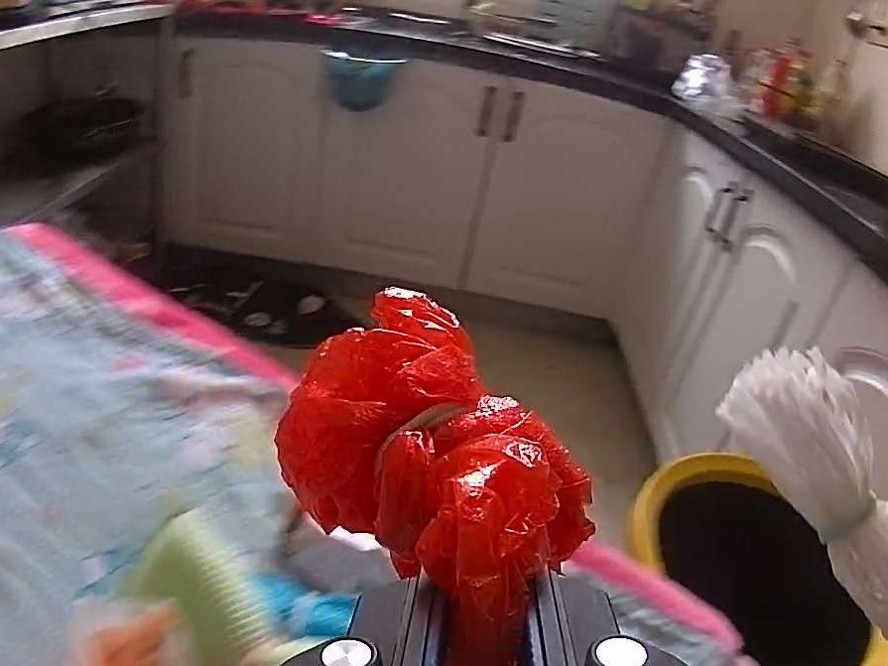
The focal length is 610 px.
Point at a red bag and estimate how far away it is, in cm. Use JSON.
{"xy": [395, 446], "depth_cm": 12.5}
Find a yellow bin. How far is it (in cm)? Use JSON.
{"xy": [709, 522], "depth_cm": 57.0}
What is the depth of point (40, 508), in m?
0.284
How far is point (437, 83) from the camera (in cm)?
128.6
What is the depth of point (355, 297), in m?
1.640
